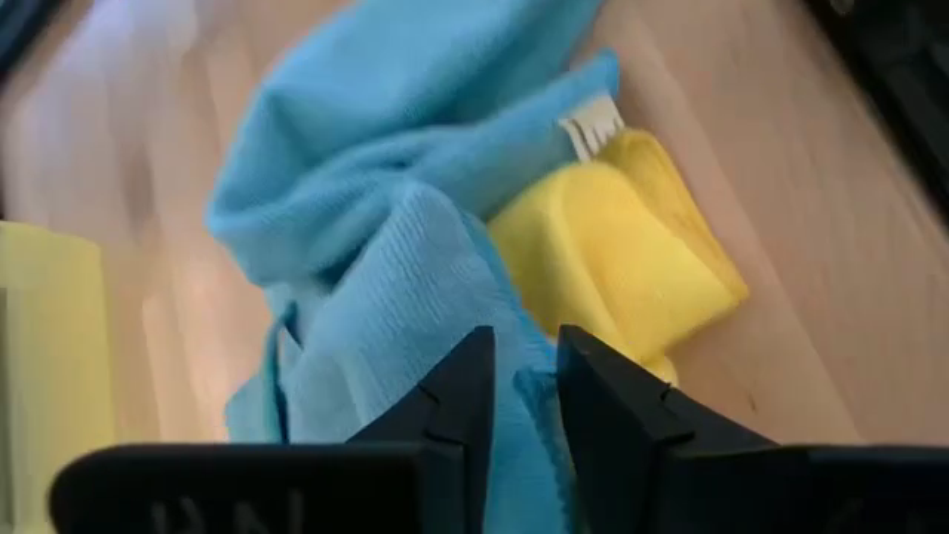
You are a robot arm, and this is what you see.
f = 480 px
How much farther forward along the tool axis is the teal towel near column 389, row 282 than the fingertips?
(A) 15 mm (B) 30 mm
B
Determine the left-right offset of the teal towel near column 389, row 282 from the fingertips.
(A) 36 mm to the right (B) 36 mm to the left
B
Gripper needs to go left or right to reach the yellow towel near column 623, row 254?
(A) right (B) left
A
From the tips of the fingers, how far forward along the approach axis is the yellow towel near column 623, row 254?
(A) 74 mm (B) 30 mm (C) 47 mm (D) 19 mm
A
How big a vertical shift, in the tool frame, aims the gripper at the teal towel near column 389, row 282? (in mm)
6 mm up
